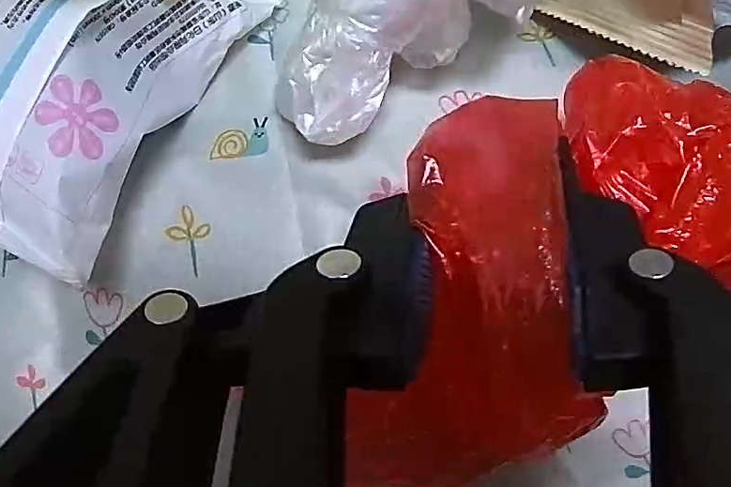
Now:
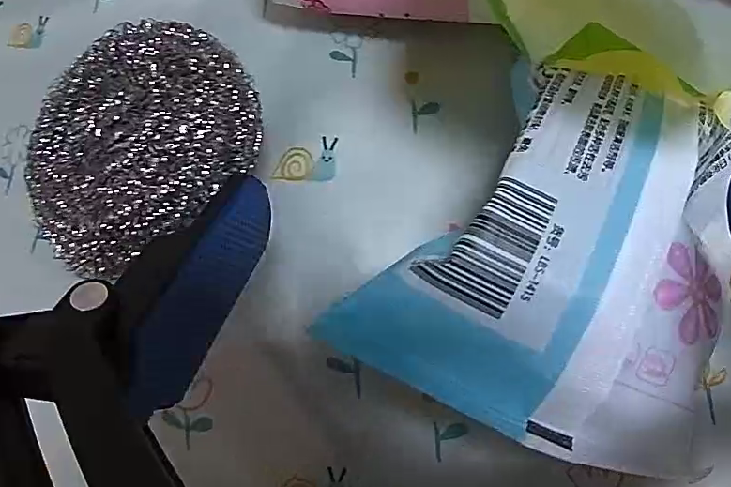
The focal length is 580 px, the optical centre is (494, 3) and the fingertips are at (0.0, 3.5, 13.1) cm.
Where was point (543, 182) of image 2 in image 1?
out of view
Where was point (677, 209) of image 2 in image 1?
[62, 49]
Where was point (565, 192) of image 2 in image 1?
out of view
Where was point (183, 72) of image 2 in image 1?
out of view
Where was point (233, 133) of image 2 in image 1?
out of view
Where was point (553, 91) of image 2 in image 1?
out of view
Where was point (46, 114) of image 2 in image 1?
out of view
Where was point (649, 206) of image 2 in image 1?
[43, 46]
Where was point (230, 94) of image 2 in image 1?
out of view
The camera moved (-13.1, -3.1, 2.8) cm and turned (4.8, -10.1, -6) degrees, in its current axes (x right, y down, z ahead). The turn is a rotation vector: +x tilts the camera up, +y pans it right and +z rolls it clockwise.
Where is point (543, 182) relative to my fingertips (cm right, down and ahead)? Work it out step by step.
In image 1: out of view, so can't triangulate
Depth ≈ 11.1 cm
Right of the camera ≈ 1.0 cm
Down from the camera ≈ 3.6 cm
From the fingertips = (right, down, depth) - fingertips = (1.0, 3.6, 11.1) - (0.0, 3.5, 13.1) = (1.0, 0.1, -2.0) cm
Between the fingers? yes
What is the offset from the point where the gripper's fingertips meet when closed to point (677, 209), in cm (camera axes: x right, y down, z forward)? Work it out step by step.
In image 1: (62, 49)
Lens distortion: too large to triangulate
Depth ≈ 11.2 cm
Right of the camera ≈ 3.9 cm
Down from the camera ≈ 4.3 cm
From the fingertips = (right, down, depth) - fingertips = (3.9, 4.3, 11.2) - (0.0, 3.5, 13.1) = (3.9, 0.8, -1.9) cm
Between the fingers? maybe
